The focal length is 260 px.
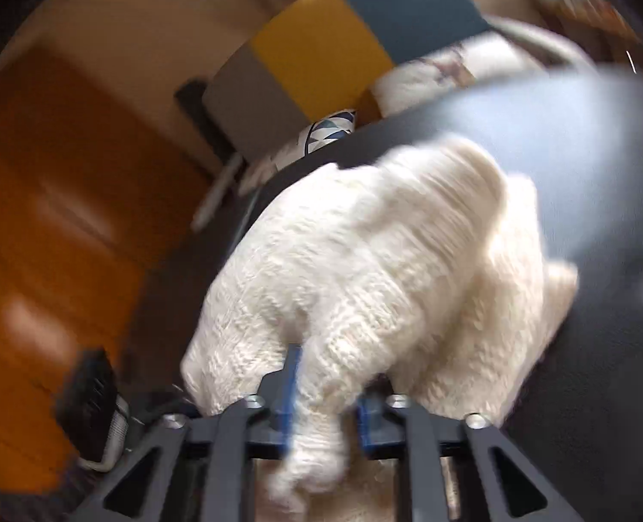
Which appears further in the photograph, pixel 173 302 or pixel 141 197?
pixel 141 197

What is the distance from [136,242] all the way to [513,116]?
1502mm

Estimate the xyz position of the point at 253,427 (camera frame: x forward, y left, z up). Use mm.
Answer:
(68, 21, -51)

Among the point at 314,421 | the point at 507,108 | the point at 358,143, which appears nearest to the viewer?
the point at 314,421

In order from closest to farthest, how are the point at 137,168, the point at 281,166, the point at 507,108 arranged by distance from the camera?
the point at 507,108 < the point at 281,166 < the point at 137,168

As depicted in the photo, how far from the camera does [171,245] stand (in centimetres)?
131.4

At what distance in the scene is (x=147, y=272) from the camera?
115.6cm

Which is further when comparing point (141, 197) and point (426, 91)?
point (141, 197)

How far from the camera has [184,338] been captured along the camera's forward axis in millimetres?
392

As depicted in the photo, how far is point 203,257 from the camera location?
538mm

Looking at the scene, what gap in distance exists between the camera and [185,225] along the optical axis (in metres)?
1.410

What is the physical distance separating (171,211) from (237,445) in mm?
1587

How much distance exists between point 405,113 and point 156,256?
52.99 inches

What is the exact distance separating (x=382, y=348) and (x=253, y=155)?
119.0 cm

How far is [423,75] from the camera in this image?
549mm

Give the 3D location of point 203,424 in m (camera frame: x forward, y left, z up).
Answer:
(0.067, 0.039, -0.052)

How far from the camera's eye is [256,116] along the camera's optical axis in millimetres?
962

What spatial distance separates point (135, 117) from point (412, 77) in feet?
5.245

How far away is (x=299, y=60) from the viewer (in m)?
0.748

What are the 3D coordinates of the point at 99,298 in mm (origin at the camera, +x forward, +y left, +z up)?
(901, 1046, -149)

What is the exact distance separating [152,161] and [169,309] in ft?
4.052

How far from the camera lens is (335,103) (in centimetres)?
84.4
